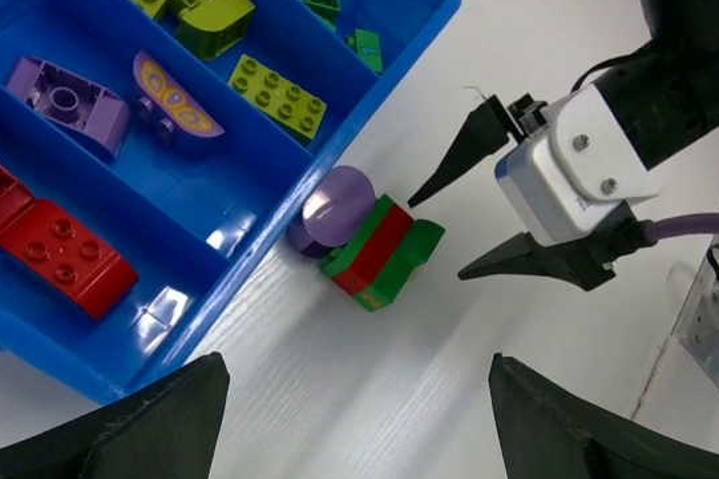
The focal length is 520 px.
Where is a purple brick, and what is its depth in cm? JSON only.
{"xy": [77, 104], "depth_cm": 28.3}
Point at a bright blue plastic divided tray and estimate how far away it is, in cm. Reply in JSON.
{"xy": [210, 206], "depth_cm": 32.7}
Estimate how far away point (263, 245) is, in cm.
25.5
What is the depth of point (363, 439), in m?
0.351
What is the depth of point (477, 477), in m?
0.387
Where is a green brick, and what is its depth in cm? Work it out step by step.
Position in the image: (299, 111)
Edge pixels: (237, 65), (319, 126)
Apparent size = √((319 − 237)² + (126 − 65)²) = 102 px
Actual size ≈ 6.4 cm
Depth = focal length × actual size ÷ apparent size = 520 × 6.4 ÷ 102 = 32.6 cm
